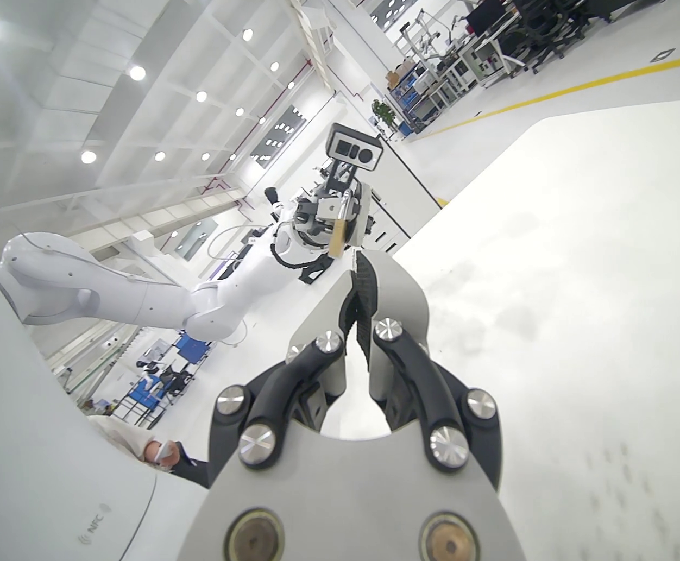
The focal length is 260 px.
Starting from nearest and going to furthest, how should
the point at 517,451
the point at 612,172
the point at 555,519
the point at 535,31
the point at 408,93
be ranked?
1. the point at 555,519
2. the point at 517,451
3. the point at 612,172
4. the point at 535,31
5. the point at 408,93

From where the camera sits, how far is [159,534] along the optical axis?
0.851ft

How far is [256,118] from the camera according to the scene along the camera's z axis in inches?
221.51

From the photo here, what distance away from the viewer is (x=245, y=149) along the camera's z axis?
580.3cm

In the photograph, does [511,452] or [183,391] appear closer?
[511,452]

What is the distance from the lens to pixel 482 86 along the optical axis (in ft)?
14.583

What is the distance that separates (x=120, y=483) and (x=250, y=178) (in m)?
6.586

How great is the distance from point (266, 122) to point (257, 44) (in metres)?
1.643

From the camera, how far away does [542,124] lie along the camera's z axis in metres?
0.486

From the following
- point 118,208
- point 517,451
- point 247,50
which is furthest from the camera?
point 118,208

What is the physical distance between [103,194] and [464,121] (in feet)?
19.452

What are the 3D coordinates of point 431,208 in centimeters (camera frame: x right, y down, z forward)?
(77.2, -60.0, 210.3)

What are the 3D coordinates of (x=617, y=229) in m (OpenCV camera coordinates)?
(0.273, -0.049, 0.229)

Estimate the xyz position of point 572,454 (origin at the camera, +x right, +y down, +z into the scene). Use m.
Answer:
(0.151, 0.113, 0.155)

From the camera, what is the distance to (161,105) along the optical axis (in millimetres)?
3611

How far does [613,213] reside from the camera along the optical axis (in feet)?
0.799

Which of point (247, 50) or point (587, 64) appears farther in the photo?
point (247, 50)

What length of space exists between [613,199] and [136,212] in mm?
6613

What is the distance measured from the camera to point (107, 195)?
13.414ft

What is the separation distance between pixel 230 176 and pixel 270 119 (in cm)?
159.7

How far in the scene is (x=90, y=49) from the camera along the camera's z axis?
2.167 meters

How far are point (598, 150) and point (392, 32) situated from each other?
6971mm

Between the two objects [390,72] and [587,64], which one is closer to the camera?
[587,64]
